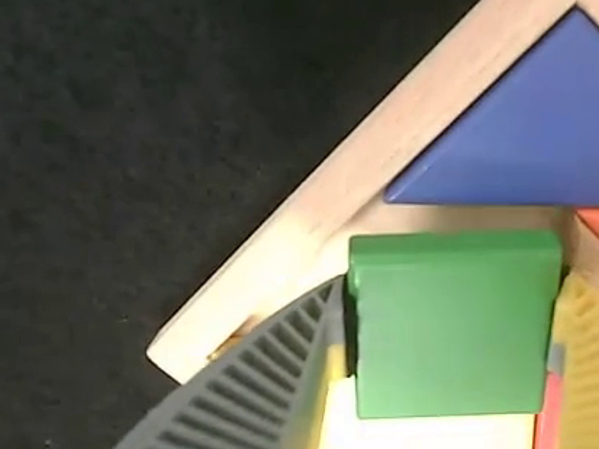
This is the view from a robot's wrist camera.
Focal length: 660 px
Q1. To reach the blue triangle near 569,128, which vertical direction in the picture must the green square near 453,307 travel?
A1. up

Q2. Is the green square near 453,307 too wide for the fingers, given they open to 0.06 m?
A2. no

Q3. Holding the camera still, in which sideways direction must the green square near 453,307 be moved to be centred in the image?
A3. left

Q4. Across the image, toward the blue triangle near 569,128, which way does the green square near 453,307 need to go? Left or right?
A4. right

